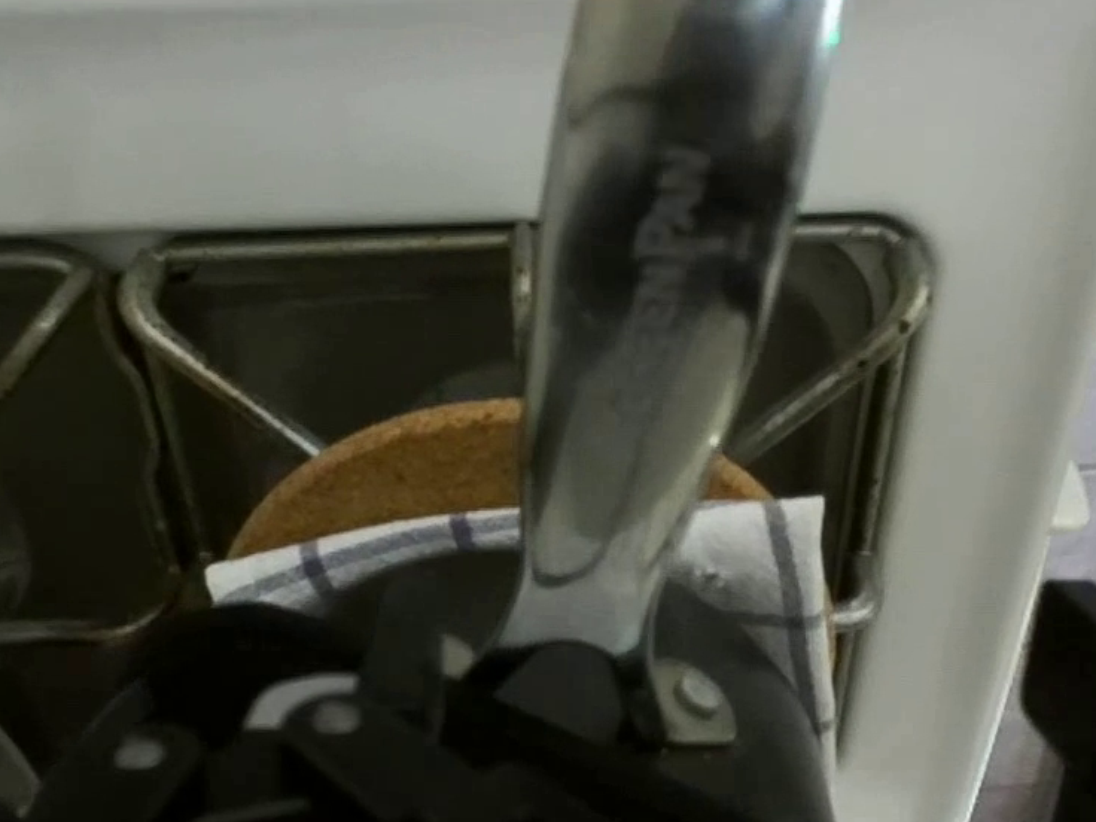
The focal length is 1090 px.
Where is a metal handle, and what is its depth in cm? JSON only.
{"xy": [702, 32], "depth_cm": 10.8}
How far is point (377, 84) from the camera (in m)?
0.261
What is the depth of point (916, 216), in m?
0.276
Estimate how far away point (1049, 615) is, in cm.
15.6
